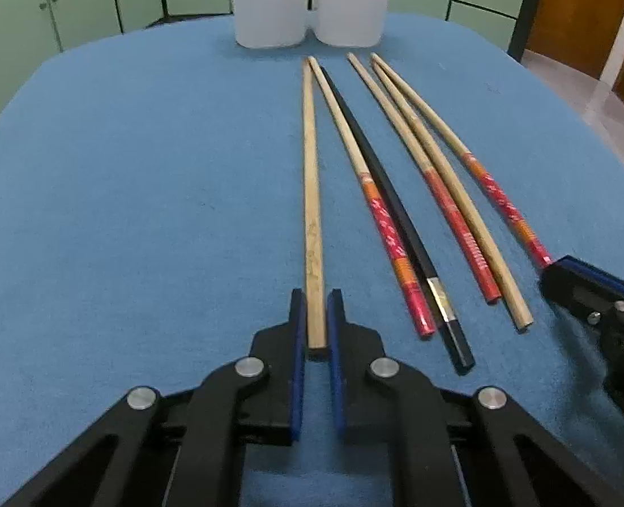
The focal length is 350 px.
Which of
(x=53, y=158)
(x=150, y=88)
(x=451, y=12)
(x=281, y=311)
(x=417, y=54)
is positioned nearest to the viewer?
(x=281, y=311)

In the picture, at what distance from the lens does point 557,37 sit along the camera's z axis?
5.245 ft

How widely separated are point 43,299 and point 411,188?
19.1 centimetres

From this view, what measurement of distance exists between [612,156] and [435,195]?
21.4cm

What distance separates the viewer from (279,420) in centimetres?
6.6

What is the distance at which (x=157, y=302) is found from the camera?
131 mm

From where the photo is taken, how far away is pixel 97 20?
3.766 ft

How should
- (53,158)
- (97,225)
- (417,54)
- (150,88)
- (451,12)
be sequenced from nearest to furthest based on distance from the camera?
(97,225) → (53,158) → (150,88) → (417,54) → (451,12)

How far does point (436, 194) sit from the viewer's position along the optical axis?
16.7 cm

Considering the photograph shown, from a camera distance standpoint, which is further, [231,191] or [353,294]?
[231,191]

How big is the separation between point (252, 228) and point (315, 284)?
42 millimetres

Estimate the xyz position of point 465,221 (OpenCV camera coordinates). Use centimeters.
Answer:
(7.6, -1.4, 16.0)

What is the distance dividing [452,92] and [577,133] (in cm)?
12.4

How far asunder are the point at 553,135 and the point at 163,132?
0.953 feet

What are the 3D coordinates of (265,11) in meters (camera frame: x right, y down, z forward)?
(-0.041, -0.204, 0.241)

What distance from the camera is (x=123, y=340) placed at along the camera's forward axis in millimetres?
120

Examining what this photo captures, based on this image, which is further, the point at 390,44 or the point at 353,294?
the point at 390,44

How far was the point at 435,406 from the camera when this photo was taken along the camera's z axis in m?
0.066

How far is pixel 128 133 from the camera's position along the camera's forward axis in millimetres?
195

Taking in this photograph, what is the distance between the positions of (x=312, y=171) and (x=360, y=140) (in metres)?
0.043

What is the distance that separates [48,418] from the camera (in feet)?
0.317

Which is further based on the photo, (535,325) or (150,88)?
(150,88)

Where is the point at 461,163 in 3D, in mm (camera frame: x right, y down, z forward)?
(89, -52, 187)
